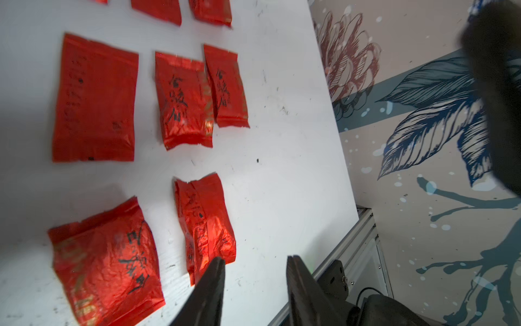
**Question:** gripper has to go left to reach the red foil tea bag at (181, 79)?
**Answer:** yes

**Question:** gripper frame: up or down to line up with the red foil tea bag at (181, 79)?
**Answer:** up

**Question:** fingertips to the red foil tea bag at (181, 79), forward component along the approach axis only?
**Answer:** 15.2 centimeters

